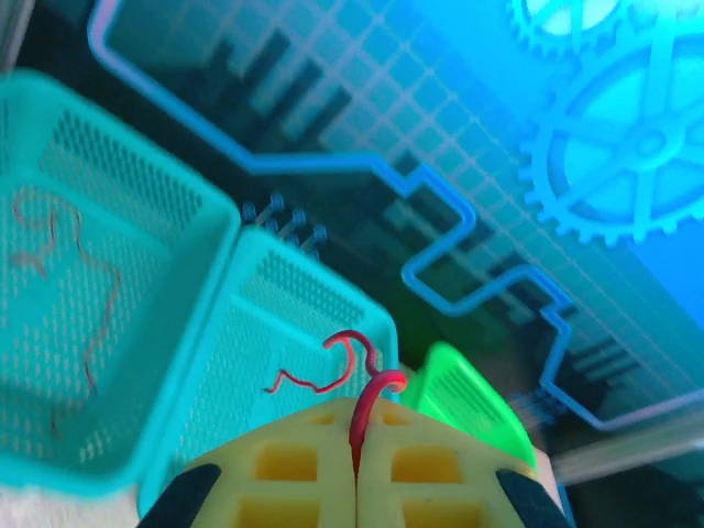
The spot at pixel (263, 129) is further than the spot at pixel (86, 415) by how much? 4.5in.
What is the distance between the camera and the spot at pixel (344, 26)? 16.8in.
Please estimate how far the spot at pixel (441, 278) lies from the spot at pixel (385, 481). 23.4in.
If you measured straight from the spot at pixel (527, 33) to the spot at pixel (263, 129) with a ruler, what would you get? 11.8in.
The spot at pixel (527, 33) is how far from the camera? 16.6in.
From this vantage point, how far off is the spot at pixel (385, 481)? 2.4in.
For my depth test, please say which of the spot at pixel (441, 278) and the spot at pixel (337, 167) is the farther object. The spot at pixel (441, 278).
